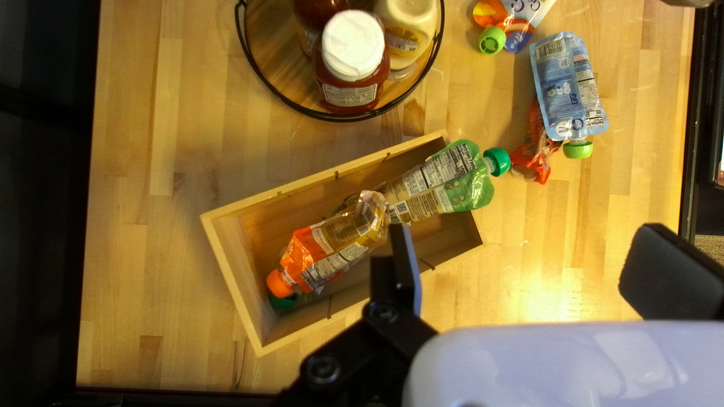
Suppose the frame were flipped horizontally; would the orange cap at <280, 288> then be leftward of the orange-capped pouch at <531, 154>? no
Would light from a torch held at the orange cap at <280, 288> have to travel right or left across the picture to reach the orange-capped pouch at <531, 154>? right
